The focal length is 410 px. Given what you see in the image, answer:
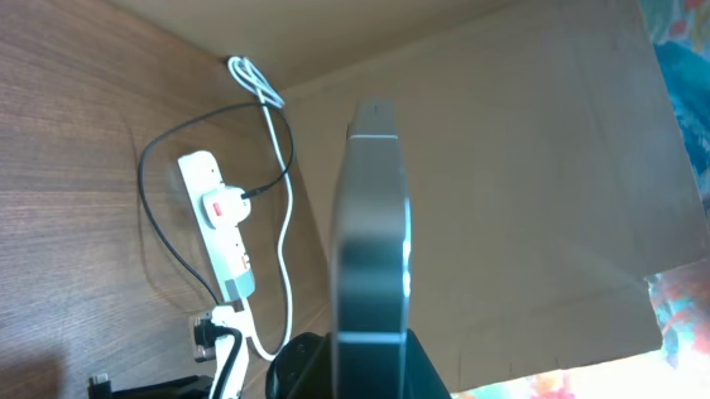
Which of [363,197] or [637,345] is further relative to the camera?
[637,345]

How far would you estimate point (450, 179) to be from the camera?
879mm

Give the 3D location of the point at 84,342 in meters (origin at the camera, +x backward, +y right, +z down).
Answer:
(-0.347, -0.228, 0.121)

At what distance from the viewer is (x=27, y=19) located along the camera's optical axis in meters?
0.388

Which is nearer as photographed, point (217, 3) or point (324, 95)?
point (217, 3)

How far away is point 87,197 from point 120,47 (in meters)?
0.209

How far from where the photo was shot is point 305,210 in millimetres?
921

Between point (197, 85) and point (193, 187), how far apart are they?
192mm

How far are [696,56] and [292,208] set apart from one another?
2.268 m

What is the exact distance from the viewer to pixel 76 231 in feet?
1.219

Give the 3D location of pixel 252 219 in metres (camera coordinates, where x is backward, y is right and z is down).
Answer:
(-0.682, -0.169, 0.033)

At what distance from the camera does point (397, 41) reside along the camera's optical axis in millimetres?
857

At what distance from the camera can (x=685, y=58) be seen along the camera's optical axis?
198.7 cm

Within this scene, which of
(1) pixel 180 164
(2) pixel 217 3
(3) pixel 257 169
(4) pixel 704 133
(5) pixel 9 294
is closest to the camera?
(5) pixel 9 294

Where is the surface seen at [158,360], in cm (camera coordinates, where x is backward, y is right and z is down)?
(-41.5, -19.8, 16.3)

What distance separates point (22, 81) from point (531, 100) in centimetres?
80.3

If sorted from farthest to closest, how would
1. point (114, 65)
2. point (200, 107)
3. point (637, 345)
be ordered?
point (637, 345) → point (200, 107) → point (114, 65)

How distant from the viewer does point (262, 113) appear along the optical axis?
849mm

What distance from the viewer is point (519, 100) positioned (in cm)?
83.1

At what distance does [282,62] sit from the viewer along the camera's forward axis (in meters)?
0.833

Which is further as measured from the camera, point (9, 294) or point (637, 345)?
point (637, 345)

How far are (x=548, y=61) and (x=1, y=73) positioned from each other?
2.770ft

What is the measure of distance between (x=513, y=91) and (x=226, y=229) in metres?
0.629
